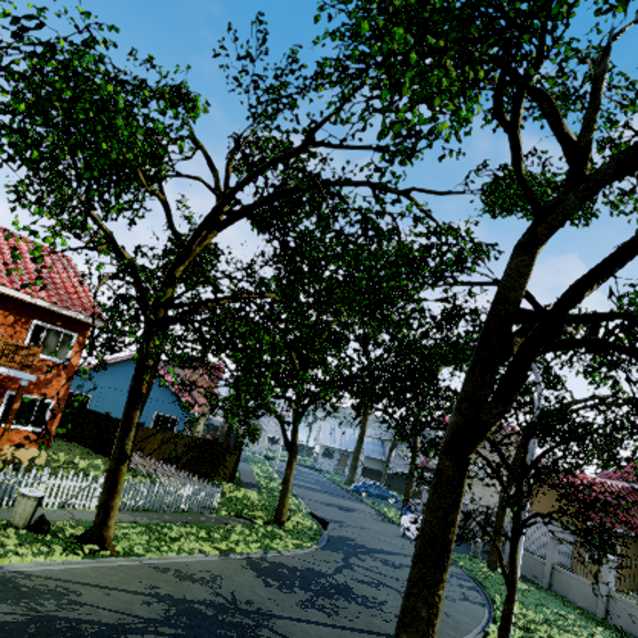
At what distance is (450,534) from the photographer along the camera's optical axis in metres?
6.78

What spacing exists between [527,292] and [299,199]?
31.1 feet

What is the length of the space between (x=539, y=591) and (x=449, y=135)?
934 inches

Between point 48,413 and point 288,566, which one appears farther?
point 48,413

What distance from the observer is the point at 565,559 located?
3025cm

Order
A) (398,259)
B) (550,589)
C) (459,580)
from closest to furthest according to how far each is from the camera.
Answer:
(398,259) < (459,580) < (550,589)

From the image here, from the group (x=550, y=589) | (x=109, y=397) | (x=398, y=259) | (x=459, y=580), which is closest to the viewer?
(x=398, y=259)

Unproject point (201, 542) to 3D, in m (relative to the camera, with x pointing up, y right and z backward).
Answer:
(-7.62, -4.06, -16.33)

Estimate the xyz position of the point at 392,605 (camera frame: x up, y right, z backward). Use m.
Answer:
(-8.97, 2.24, -15.36)

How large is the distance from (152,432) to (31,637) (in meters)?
19.1

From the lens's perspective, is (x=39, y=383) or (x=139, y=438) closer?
(x=39, y=383)

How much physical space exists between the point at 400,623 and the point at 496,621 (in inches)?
505

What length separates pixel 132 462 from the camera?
25.2 metres

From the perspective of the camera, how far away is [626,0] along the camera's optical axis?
223 inches

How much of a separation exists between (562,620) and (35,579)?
60.4 feet

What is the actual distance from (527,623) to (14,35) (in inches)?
834

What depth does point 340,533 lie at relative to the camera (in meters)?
25.1

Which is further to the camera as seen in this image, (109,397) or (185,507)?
(109,397)

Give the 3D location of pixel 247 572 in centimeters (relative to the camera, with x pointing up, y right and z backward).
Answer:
(-769, -222, -1458)

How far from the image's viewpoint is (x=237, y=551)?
16.5 m

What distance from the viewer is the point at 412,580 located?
6.73 meters

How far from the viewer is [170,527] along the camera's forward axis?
17.0 m

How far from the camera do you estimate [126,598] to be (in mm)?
10470
